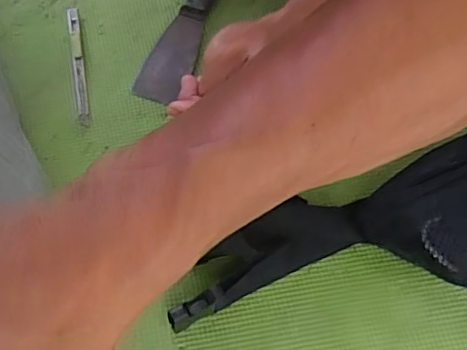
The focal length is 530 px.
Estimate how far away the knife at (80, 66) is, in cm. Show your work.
Edge pixels: (71, 7), (84, 124)
True size across the line of sight ≈ 11.4 cm
Size in pixels = √((84 − 71)² + (124 − 7)²) = 118 px
Depth = focal length × true size / size in pixels = 530 × 11.4 / 118 = 51.2 cm
